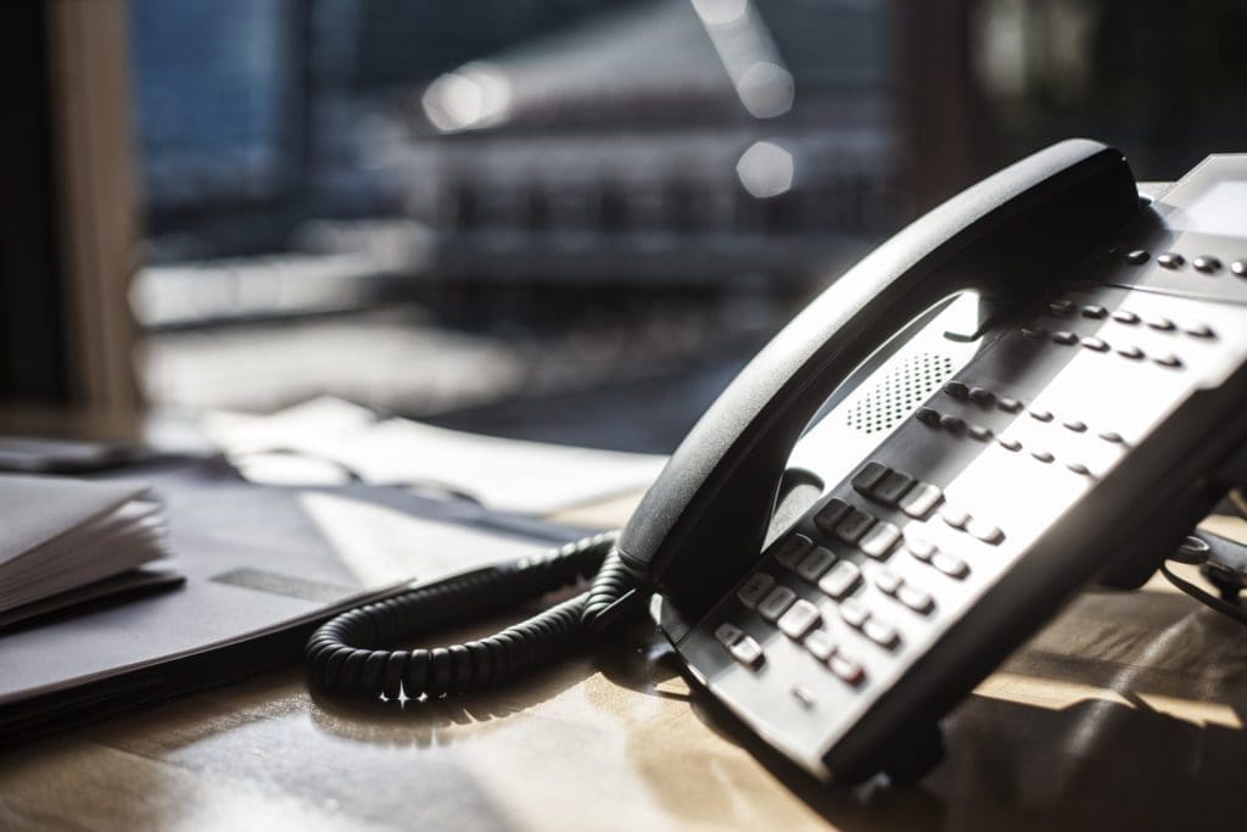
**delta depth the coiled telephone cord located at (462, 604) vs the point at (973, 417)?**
It's 9.6 cm farther away.

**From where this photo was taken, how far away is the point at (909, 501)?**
Close to 55.5 cm.

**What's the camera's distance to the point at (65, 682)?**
It's about 56.7 cm away.

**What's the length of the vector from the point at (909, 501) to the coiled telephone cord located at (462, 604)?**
19.8 cm

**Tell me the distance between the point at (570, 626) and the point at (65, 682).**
Straight line: 17.9 cm.

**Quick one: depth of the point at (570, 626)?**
63.1 cm from the camera.

